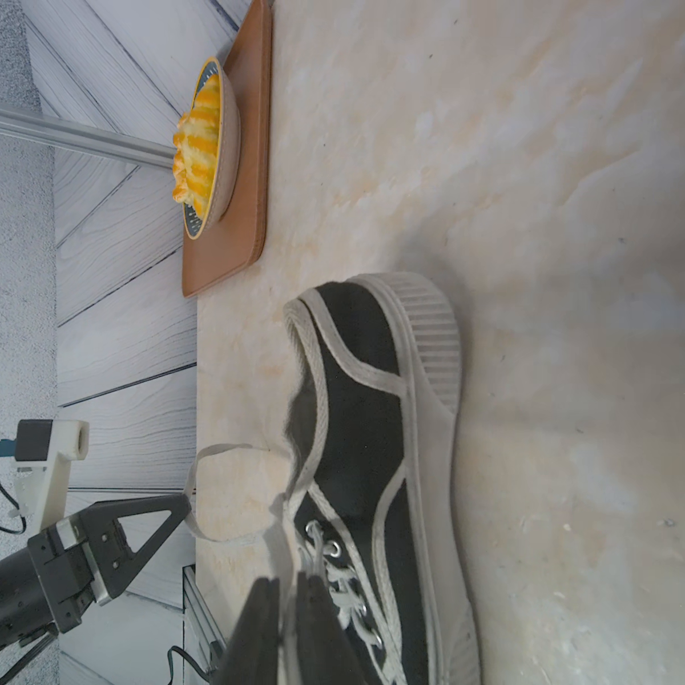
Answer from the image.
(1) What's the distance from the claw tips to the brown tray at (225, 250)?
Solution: The separation between the fingertips and the brown tray at (225, 250) measures 0.44 m.
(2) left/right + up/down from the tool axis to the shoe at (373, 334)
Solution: Getting the TCP in line with the shoe at (373, 334) takes 0.04 m right and 0.02 m up.
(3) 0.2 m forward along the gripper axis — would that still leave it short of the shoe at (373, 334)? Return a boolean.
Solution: False
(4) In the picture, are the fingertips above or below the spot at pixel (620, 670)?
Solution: In the picture, the fingertips are above the spot at pixel (620, 670).
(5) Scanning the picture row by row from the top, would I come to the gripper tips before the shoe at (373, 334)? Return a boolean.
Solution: False.
